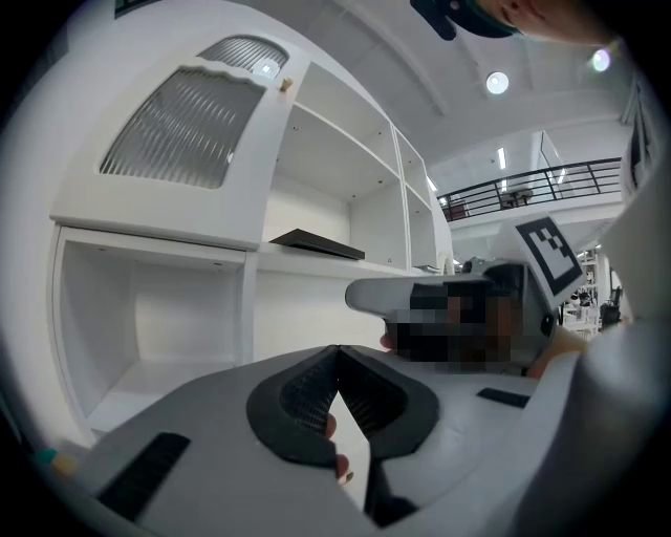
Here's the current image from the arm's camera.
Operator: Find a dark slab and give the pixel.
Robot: column 318, row 244
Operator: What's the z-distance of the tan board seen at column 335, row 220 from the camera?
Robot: not found
